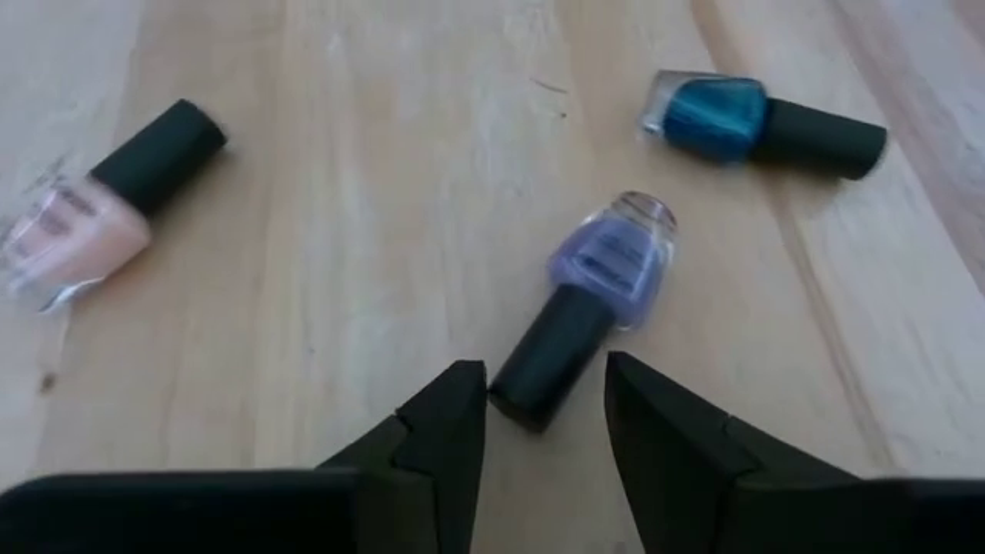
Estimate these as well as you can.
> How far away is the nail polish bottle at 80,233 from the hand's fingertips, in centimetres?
11.3
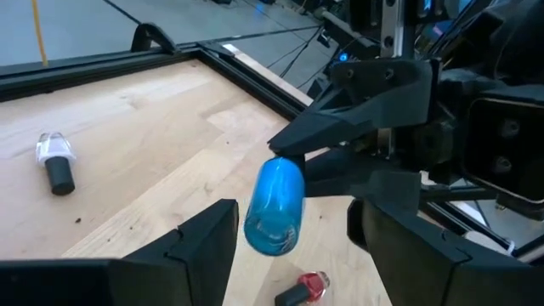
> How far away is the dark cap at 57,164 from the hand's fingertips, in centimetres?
22.2
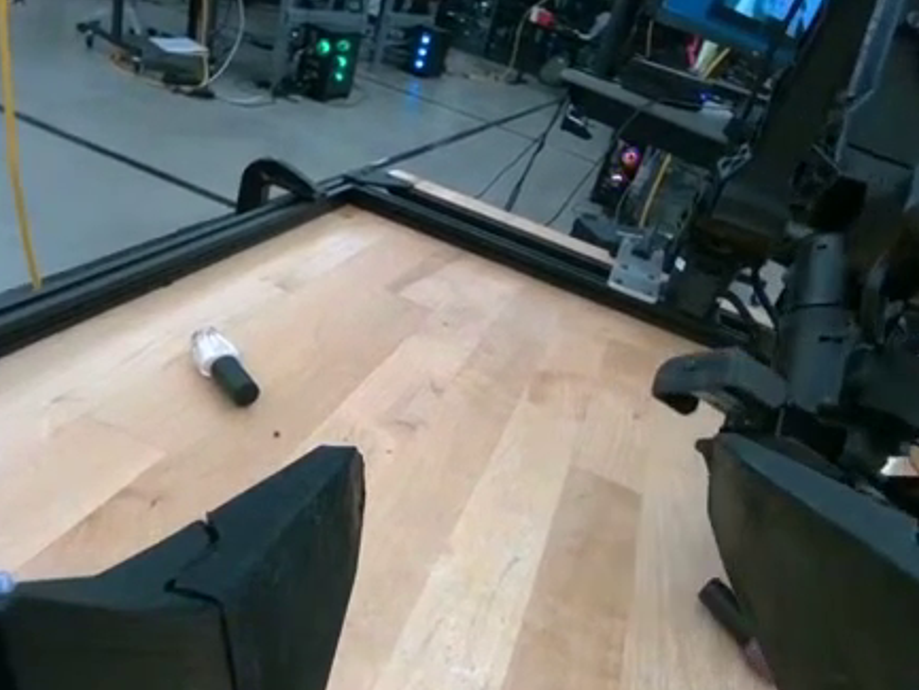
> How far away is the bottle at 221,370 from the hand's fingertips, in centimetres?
31.5
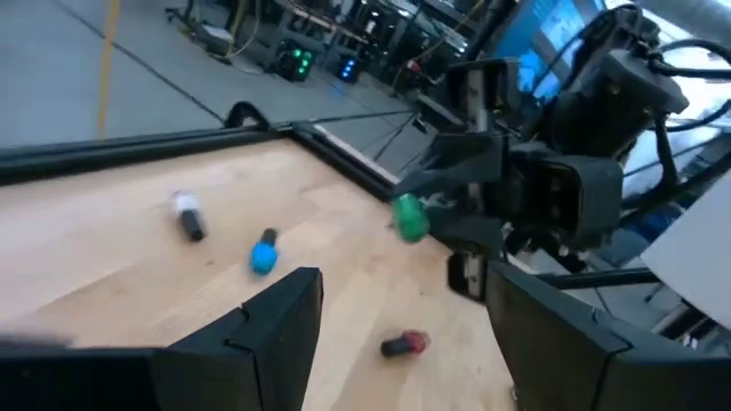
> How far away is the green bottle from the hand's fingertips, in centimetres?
10.0
